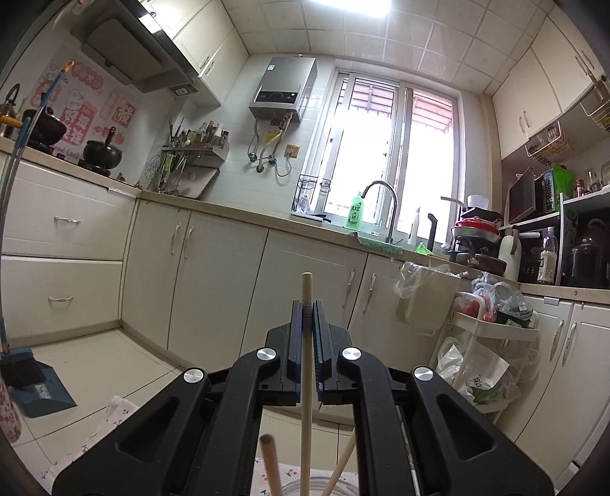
What's the camera's distance to the point at 118,237? No need to be exact. Answer in a sentence. Answer: The distance between the lens and the point at 118,237 is 0.9 metres.
How much distance separates the camera from the point at 252,178? No need to be exact. Answer in a sentence. Answer: From the viewpoint of this photo, the point at 252,178 is 1.5 metres away.
How far off is the point at 231,113 from whoever took this picture? No need to be exact. Answer in a sentence. Answer: The range from the camera to the point at 231,113 is 1.5 metres.
For my depth test, please say which of the point at 354,199 and the point at 333,372 is the farther object. Answer in a sentence. Answer: Of the point at 354,199 and the point at 333,372, the one with the larger depth is the point at 354,199.
Can you tell how far the point at 211,316 is from the camera? No need to be exact. Answer in a sentence. Answer: The range from the camera to the point at 211,316 is 0.9 metres.
